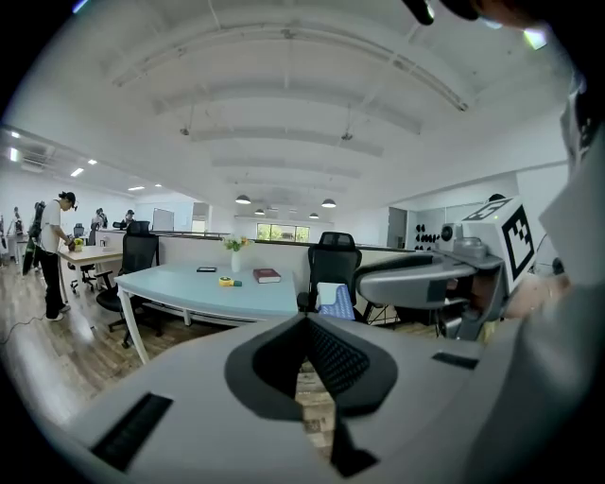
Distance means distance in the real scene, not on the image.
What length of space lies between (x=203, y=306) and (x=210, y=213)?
5967 mm

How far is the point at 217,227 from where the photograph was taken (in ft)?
18.751

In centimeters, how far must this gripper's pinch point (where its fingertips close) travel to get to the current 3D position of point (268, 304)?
59.4

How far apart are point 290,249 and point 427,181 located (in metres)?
3.194

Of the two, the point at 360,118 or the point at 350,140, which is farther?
the point at 350,140

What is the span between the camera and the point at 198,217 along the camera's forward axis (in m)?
4.973

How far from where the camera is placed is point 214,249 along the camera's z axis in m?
1.310

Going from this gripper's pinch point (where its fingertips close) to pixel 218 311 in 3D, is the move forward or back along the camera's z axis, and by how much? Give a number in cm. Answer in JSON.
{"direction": "forward", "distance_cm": 44.7}

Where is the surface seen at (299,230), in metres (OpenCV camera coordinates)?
(-0.207, -0.656, 6.730)

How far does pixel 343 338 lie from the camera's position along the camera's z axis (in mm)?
66

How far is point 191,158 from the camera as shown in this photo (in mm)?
3164

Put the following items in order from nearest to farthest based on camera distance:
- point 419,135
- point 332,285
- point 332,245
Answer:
point 332,285 < point 332,245 < point 419,135

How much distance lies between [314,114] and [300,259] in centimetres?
312.3

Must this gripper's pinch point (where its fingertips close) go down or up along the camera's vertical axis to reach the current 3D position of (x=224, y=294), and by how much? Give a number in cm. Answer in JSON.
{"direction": "down", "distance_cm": 21.3}

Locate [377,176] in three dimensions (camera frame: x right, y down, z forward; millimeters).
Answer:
(2225, -2037, 3757)

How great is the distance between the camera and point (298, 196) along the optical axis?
6279 millimetres

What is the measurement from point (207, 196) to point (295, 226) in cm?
398.7

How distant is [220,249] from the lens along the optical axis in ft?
4.329

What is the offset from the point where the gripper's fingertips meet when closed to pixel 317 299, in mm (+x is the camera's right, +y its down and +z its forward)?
(109, 422, 1060)

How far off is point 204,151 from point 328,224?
5.754 metres

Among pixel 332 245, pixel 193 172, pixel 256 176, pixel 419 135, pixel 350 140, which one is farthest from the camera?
pixel 256 176

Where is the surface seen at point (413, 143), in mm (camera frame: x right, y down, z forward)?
(2546, -2338, 2386)

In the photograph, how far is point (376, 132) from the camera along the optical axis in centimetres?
260.3

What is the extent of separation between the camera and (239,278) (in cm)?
96.9

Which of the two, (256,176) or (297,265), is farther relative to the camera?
(256,176)

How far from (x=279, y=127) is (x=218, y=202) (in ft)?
13.149
